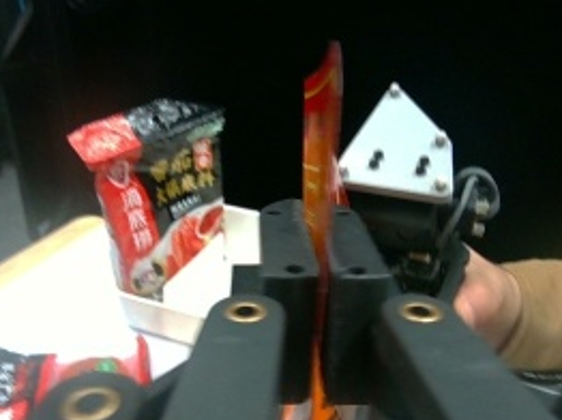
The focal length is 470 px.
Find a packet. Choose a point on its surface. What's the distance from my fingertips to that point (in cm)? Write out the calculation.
Where the fingertips would meet: pixel (295, 237), depth ≈ 10.8 cm
Packet: pixel (149, 148), depth ≈ 40.7 cm
Ahead = object depth - fingertip depth = 40.7 - 10.8 = 29.9 cm
Right of the fingertips ≈ -11.5 cm
Down from the fingertips ≈ -9.1 cm
Distance = √(ahead² + right² + down²) = √(29.9² + (-11.5)² + (-9.1)²) = 33.3 cm
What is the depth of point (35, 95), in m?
1.343
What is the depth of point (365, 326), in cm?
8.4
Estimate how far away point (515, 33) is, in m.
0.801
